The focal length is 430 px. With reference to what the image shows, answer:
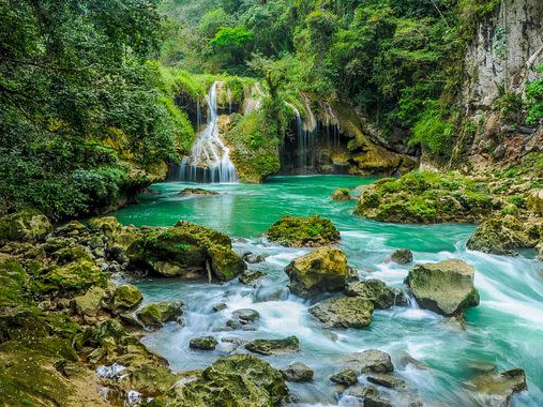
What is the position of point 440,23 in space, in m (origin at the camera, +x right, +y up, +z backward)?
(8.51, 9.10, -22.33)

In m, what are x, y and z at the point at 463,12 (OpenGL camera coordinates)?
(8.53, 8.53, -19.81)

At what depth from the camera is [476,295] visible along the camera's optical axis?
6676mm

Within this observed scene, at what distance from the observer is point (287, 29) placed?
33032 mm

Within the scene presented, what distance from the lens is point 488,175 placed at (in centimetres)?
1664

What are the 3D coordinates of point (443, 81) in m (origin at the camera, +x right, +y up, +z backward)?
(8.65, 6.12, -22.30)

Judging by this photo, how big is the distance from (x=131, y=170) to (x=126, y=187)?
0.66 m

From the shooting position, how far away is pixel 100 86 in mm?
5387

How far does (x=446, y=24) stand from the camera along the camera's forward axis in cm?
2172

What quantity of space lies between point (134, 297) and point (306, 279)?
2.56 metres

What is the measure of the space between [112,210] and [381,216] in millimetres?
8464

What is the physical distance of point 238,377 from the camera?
12.3ft

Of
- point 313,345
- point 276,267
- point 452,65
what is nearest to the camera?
point 313,345

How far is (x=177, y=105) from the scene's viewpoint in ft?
78.3

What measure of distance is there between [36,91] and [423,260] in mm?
7368

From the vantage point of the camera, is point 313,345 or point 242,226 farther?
point 242,226

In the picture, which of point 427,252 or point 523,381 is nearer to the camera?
point 523,381

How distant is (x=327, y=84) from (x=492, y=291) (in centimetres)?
2035

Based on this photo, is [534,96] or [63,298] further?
[534,96]

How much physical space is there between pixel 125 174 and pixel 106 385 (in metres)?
10.7

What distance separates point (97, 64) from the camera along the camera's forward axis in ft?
17.2

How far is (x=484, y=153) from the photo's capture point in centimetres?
1811

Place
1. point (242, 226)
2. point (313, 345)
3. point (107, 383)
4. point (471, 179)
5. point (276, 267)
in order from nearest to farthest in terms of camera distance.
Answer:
point (107, 383) < point (313, 345) < point (276, 267) < point (242, 226) < point (471, 179)
